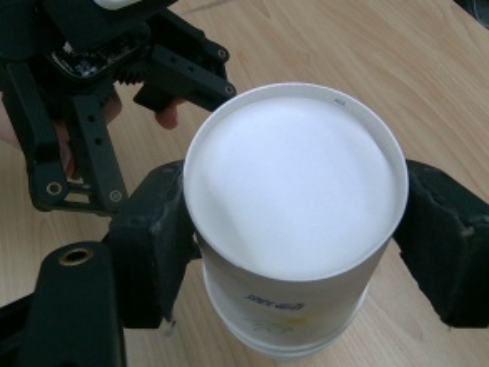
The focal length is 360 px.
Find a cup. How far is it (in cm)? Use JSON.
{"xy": [296, 179], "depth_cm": 8.8}
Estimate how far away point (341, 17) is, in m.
0.402
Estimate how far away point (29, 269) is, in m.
0.281
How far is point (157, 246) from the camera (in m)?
0.069
